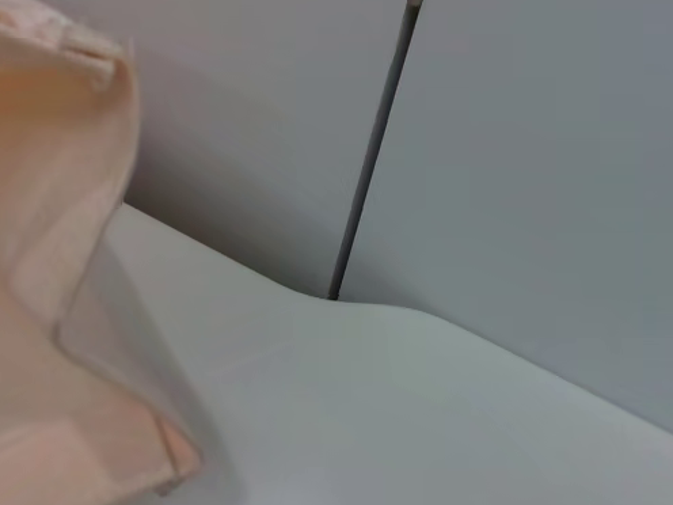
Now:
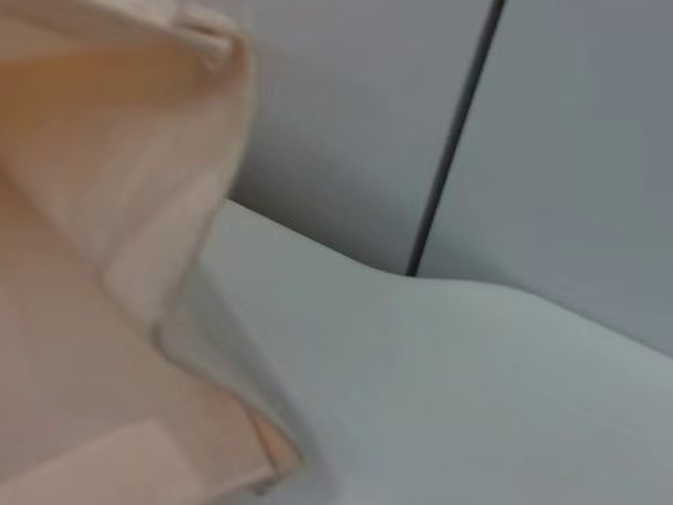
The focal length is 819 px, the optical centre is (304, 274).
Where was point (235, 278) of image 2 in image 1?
[159, 296]
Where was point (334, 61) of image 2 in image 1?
[259, 92]
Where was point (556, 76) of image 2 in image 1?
[459, 113]
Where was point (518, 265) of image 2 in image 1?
[429, 288]
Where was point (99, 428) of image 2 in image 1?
[17, 436]
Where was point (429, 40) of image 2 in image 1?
[345, 75]
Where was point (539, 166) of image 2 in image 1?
[445, 196]
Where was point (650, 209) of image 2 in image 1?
[544, 238]
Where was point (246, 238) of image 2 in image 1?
[172, 257]
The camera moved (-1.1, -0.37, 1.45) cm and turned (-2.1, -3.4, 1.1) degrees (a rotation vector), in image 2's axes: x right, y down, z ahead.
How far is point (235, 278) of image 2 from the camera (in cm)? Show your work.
In image 1: (159, 296)
Lens distortion: small
With the camera's turn undone = (159, 296) rotated by (2.1, 3.4, -1.1) degrees = (209, 268)
Parallax in x = 209 - 235 = -26 px
Pixels from centre = 209 - 304 = -95 px
Depth = (focal length · move right - pixels from centre · move ahead) / parallax = (819 · (-1.1) - (-95) · 1.45) / (-26) = (-900.9 - (-137.75)) / (-26) = -763.15 / (-26) = 29.4 cm
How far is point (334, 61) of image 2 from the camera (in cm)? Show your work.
In image 1: (259, 92)
Lens distortion: small
With the camera's turn undone = (259, 92) rotated by (2.1, 3.4, -1.1) degrees = (304, 61)
Parallax in x = 304 - 334 = -30 px
Pixels from centre = 304 - 304 = 0 px
Depth = (focal length · move right - pixels from centre · move ahead) / parallax = (819 · (-1.1) - 0 · 1.45) / (-30) = (-900.9 - 0) / (-30) = -900.9 / (-30) = 30.0 cm
